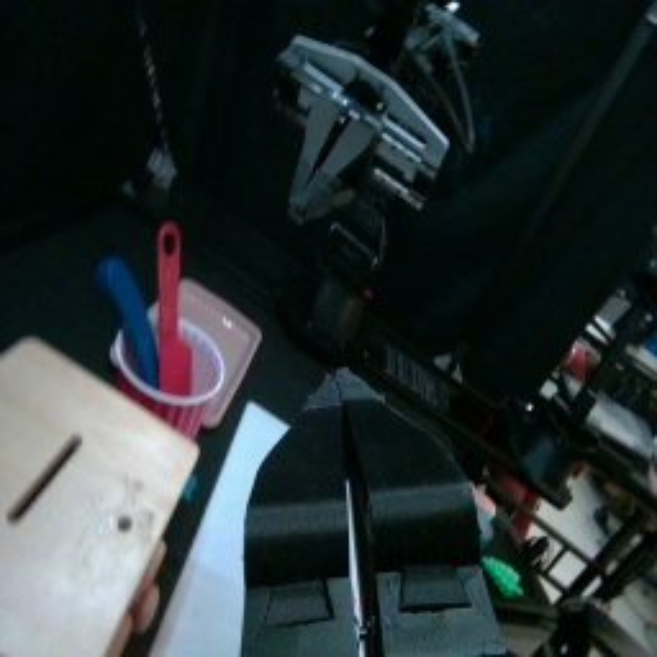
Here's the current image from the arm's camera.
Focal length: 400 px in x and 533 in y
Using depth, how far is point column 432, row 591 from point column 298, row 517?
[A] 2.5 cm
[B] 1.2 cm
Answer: A
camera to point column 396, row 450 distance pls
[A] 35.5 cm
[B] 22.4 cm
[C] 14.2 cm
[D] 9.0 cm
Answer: D
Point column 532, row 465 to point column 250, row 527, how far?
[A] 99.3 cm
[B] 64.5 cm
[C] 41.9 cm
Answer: B
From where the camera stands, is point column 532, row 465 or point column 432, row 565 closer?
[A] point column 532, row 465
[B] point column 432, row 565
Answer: B
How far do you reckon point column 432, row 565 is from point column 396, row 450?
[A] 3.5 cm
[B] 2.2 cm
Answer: B
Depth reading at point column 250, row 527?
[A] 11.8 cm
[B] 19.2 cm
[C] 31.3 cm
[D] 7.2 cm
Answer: D
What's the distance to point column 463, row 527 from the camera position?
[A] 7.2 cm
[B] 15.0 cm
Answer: A
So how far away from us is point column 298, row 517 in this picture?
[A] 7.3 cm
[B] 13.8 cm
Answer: A
